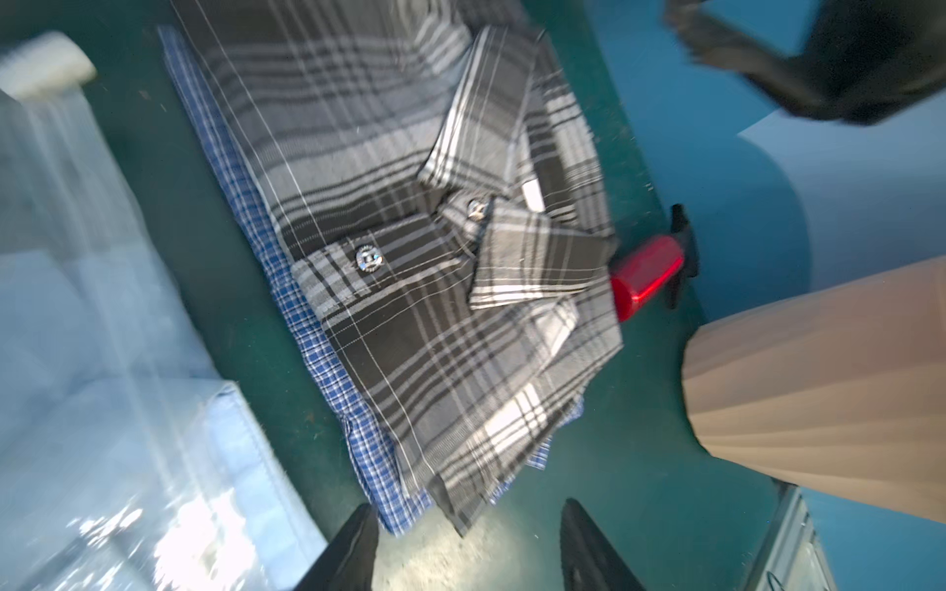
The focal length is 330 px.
(1) Relative to the gripper's current aim, how far over and up or down is the grey plaid shirt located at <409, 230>?
a) right 3.2cm and up 3.9cm
b) left 3.2cm and up 3.9cm
c) left 3.2cm and down 3.9cm
d) right 3.2cm and down 3.9cm
Solution: b
(2) Tell me if the blue checked garment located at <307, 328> is further right than the fingers.
a) Yes
b) No
Solution: b
(3) The grey plaid shirt: still ahead of the fingertips after they advance 30cm in the direction they face?
a) Yes
b) No
Solution: b
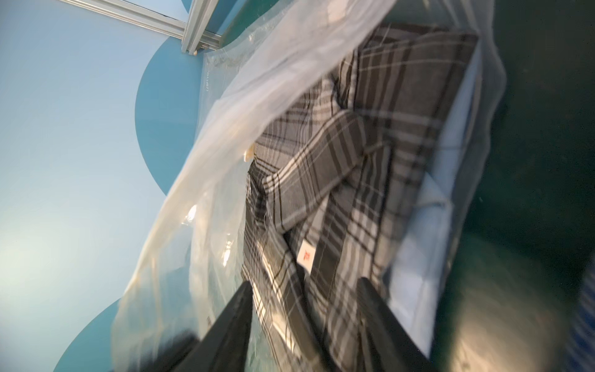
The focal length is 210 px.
(4) Relative to the gripper's current aim, how far over and up or down is the plaid shirt located at <386, 128>?
a) right 5.1cm and down 6.0cm
b) left 5.1cm and up 6.0cm
c) right 5.1cm and up 6.0cm
d) left 5.1cm and down 6.0cm
Solution: c
(5) The plaid shirt located at <386, 128>: still ahead of the fingertips after they advance 11cm in the direction they face?
a) No
b) Yes
Solution: a
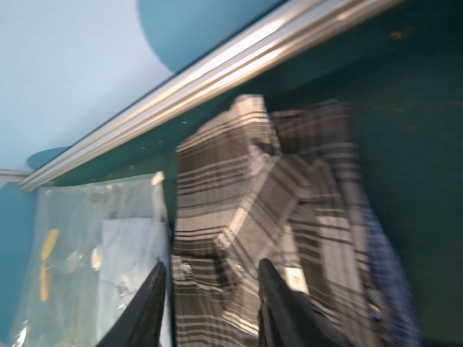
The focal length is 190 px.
(6) The white slider clip located at <158, 178>: still ahead of the fingertips after they advance 44cm in the direction they face?
a) Yes
b) No
Solution: b
